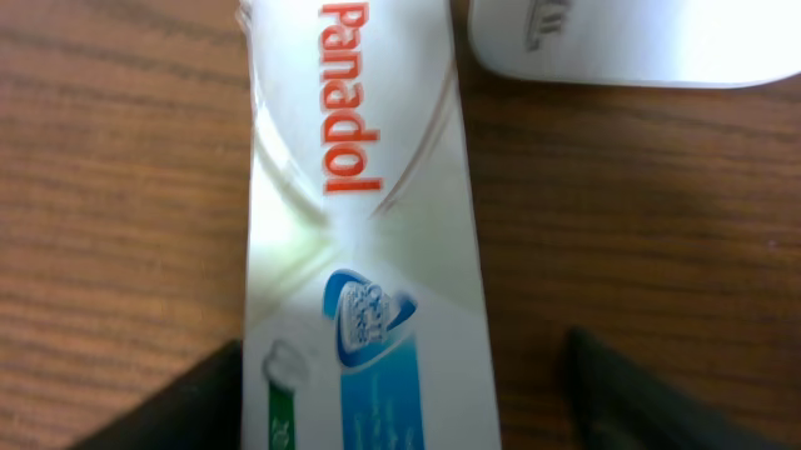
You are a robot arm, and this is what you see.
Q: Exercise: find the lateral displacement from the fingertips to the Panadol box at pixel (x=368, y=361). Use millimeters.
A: 5 mm left
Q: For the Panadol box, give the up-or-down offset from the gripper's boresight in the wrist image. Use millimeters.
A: 19 mm up
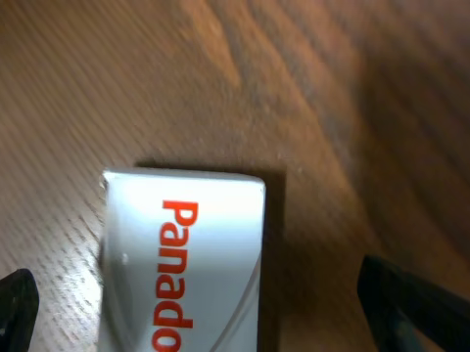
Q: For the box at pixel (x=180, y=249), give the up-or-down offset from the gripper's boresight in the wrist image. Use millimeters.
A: 14 mm up
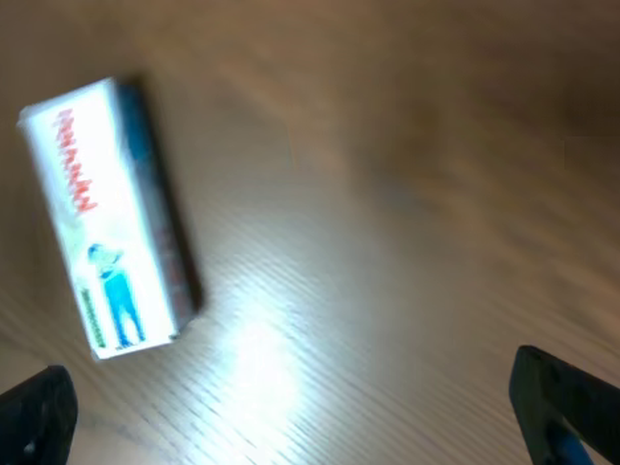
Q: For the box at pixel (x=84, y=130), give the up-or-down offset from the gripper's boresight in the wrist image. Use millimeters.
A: 35 mm up
